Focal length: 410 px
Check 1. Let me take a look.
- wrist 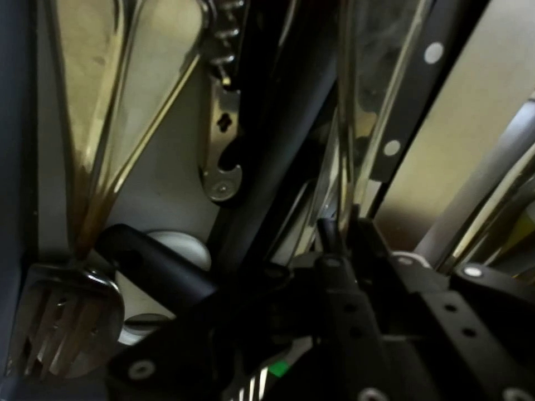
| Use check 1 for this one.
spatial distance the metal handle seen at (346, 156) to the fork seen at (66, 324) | 6.8 inches. |
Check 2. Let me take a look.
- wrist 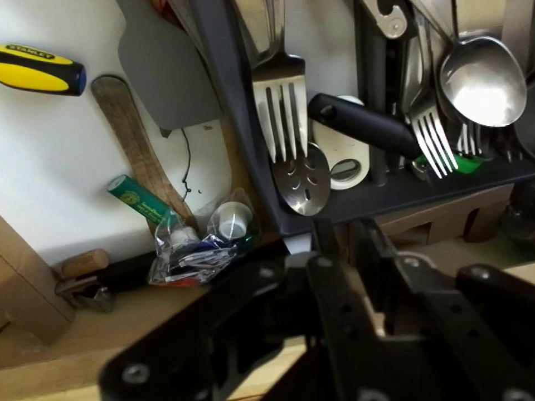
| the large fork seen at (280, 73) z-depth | 11.6 inches. |
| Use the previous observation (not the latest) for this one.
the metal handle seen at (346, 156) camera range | 5.8 inches. |
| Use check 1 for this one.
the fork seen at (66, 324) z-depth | 8.6 inches. |
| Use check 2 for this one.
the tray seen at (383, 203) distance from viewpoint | 15.4 inches. |
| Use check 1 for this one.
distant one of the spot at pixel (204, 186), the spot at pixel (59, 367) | The spot at pixel (59, 367). |
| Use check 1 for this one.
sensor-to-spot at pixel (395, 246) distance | 8.5 inches. |
